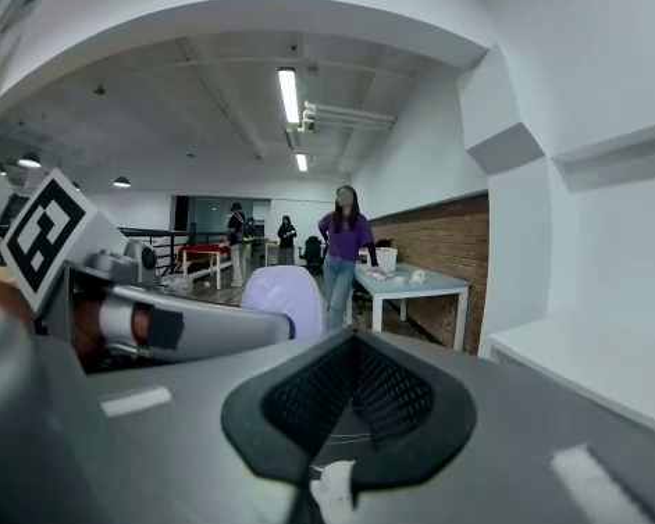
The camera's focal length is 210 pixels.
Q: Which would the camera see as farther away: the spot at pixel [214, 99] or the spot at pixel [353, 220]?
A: The spot at pixel [214, 99].
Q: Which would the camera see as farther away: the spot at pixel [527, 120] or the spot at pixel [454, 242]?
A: The spot at pixel [454, 242].
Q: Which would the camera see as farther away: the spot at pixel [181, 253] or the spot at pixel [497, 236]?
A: The spot at pixel [181, 253].
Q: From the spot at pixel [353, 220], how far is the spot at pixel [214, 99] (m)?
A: 3.02 meters.
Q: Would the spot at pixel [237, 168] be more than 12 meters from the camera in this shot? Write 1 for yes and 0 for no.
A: 0
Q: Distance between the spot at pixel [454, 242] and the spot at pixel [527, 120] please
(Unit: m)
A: 1.11 meters.
